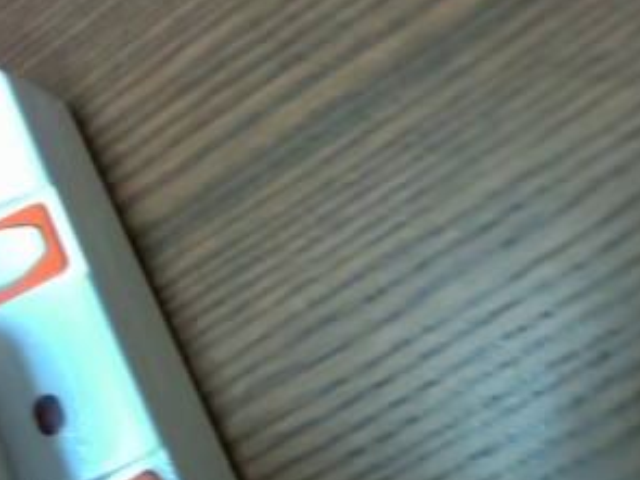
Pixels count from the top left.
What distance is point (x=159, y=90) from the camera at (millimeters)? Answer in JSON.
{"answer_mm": 158}
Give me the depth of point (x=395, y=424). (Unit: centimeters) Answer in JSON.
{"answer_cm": 12}
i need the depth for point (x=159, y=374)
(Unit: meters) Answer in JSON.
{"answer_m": 0.13}
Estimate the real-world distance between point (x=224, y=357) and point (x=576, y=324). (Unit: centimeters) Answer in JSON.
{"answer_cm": 7}
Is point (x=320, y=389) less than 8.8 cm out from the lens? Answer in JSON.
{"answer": false}
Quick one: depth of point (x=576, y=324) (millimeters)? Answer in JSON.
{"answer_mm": 112}
